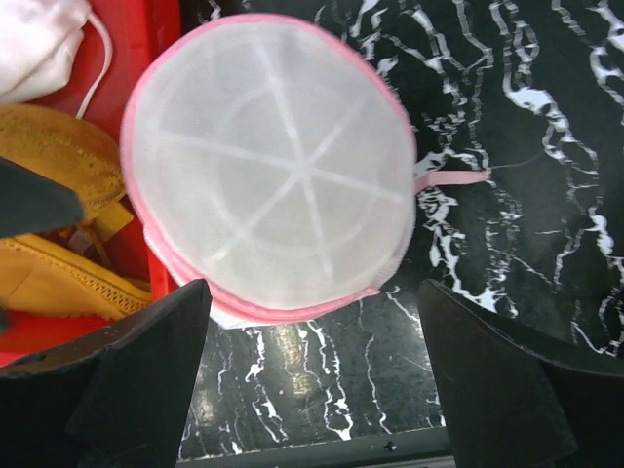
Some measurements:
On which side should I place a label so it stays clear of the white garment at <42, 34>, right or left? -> Right.
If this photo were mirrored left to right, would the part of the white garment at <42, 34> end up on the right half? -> Yes.
